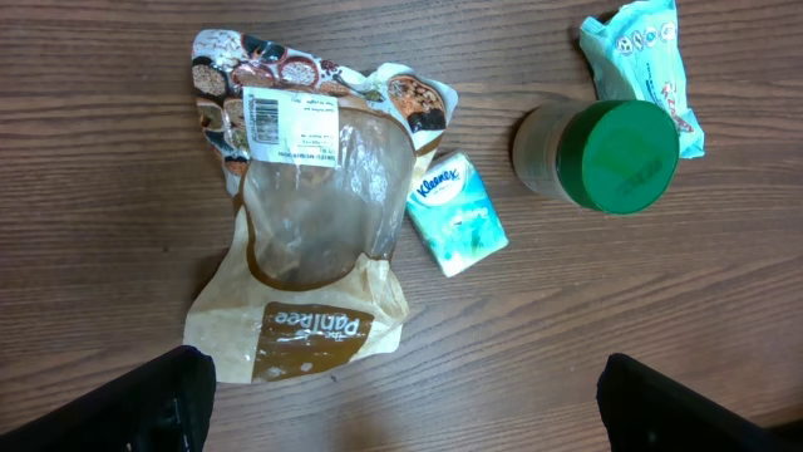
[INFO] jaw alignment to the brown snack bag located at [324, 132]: 4.2 cm left and 2.1 cm up
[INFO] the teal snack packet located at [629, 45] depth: 27.8 cm
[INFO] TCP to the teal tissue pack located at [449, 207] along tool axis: 18.2 cm
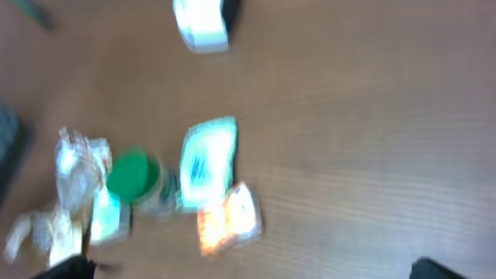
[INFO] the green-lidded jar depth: 37.0 cm
